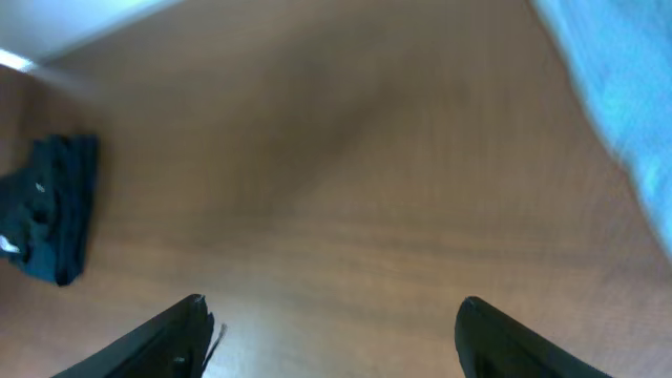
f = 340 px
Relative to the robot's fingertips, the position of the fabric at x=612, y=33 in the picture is higher.
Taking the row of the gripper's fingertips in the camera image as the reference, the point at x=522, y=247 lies above it.
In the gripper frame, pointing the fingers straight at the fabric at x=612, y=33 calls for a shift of 20.8cm right and 7.2cm up.
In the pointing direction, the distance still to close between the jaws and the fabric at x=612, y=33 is 20.7cm.
